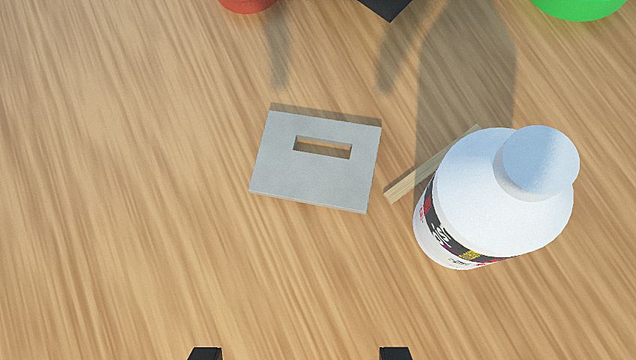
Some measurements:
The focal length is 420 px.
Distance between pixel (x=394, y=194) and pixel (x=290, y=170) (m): 0.082
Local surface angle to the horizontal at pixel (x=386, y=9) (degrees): 90
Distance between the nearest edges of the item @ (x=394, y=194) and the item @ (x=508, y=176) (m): 0.008
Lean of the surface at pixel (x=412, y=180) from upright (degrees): 90
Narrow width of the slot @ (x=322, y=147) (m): 0.013
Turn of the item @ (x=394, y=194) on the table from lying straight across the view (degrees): 36
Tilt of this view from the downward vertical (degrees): 17
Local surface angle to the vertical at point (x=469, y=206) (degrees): 34
